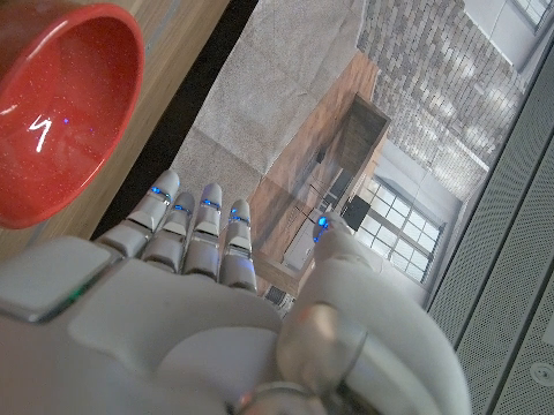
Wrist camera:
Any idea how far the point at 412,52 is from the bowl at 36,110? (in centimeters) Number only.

84.5

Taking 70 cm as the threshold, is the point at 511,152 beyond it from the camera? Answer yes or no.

Yes

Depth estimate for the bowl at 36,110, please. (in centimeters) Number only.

18.9

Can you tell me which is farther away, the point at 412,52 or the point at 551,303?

point at 551,303

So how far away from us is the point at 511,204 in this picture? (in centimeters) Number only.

144.8

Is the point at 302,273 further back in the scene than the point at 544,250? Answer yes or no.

No

